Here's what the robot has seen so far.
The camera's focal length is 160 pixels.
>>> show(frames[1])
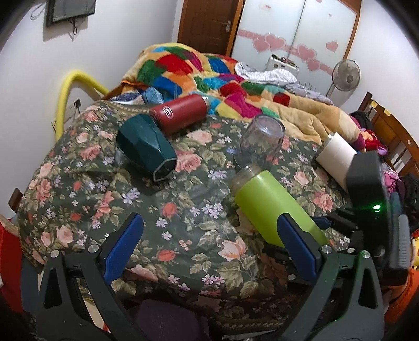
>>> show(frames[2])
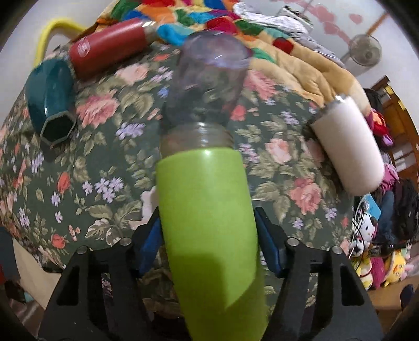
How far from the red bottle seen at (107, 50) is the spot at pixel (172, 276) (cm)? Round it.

Somewhere around 25 cm.

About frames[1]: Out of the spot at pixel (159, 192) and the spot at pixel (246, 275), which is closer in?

That's the spot at pixel (246, 275).

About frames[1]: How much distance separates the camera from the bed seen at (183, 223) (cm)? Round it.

Looks like 20 cm.

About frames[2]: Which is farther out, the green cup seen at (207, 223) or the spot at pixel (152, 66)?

The spot at pixel (152, 66) is the more distant one.

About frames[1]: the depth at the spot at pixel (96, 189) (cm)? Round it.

26 cm, roughly.

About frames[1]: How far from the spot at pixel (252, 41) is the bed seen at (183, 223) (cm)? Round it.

About 218 cm apart.

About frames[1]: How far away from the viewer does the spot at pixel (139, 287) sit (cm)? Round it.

Maybe 19 cm.

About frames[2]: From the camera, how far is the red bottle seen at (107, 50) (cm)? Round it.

I'd say 13 cm.

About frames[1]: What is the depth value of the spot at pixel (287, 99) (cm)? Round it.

About 67 cm from the camera.

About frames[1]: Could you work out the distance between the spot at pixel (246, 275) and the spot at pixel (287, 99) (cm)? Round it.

Estimated: 77 cm.

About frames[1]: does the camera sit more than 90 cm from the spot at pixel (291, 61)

yes

